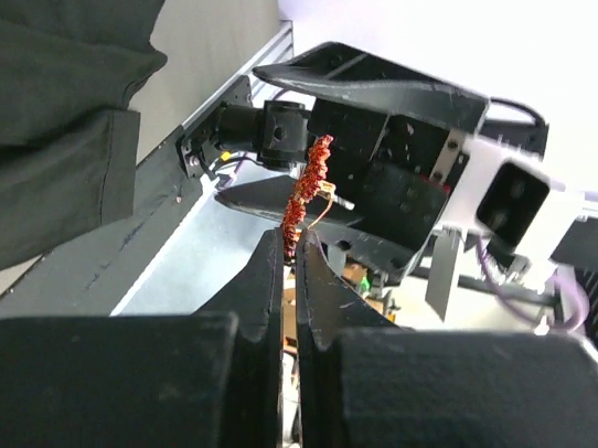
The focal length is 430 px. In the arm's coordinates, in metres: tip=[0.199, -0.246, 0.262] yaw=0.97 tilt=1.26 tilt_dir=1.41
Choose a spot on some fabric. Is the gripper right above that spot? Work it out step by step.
Fabric: at (45, 6)
Spot straight below the gripper: left of the image
Error right in the image: about 0.132 m
Error up in the image: about 0.066 m
Image right, in the arm's axes = (cos(yaw), sin(yaw)) = (cos(0.97), sin(0.97)) = (0.565, 0.825)
Image up, in the arm's axes = (-sin(yaw), cos(yaw)) = (-0.825, 0.565)
Move = error right * image right + error up * image up = 0.132 * (0.565, 0.825) + 0.066 * (-0.825, 0.565) = (0.020, 0.146) m
New position = tip + move = (0.199, -0.246) + (0.020, 0.146) = (0.219, -0.100) m
Length of the move = sqrt(0.020^2 + 0.146^2) = 0.147 m
Lined up (within 0.02 m)? 0.147 >= 0.02, so no
